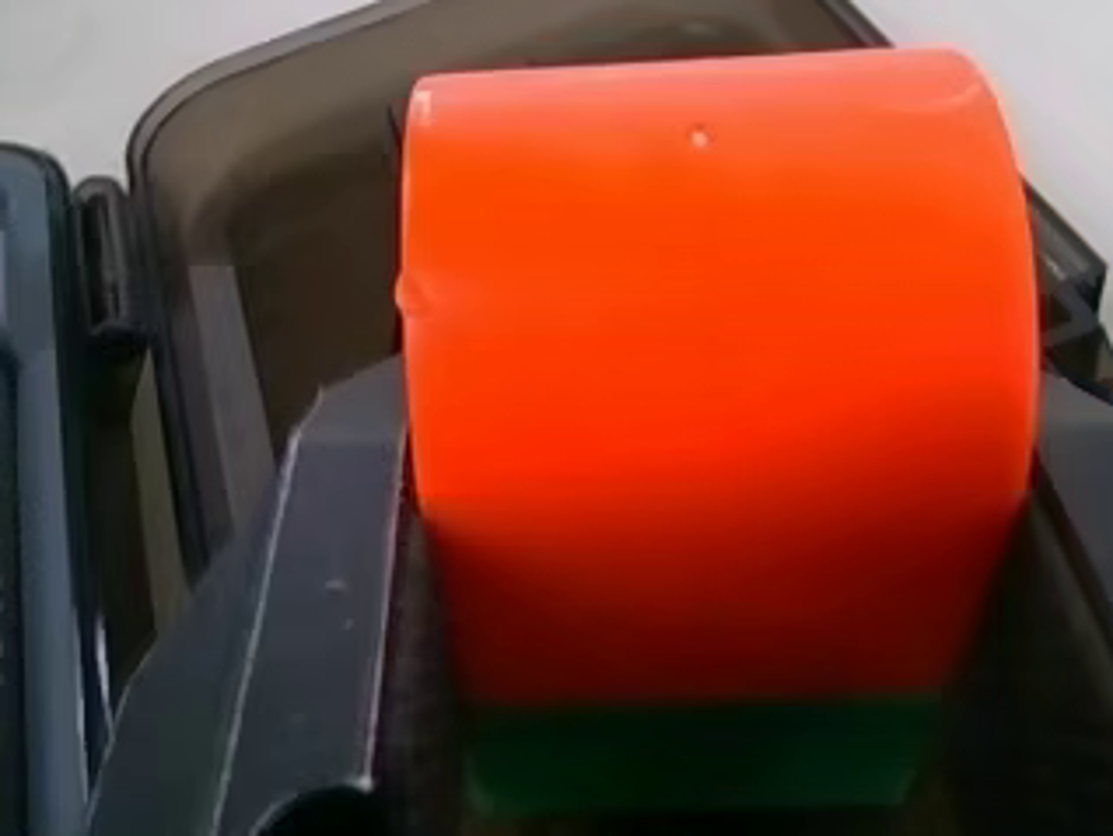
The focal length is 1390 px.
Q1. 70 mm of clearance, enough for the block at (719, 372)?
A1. yes

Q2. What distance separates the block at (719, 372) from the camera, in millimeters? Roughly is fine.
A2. Estimated at 67 mm.

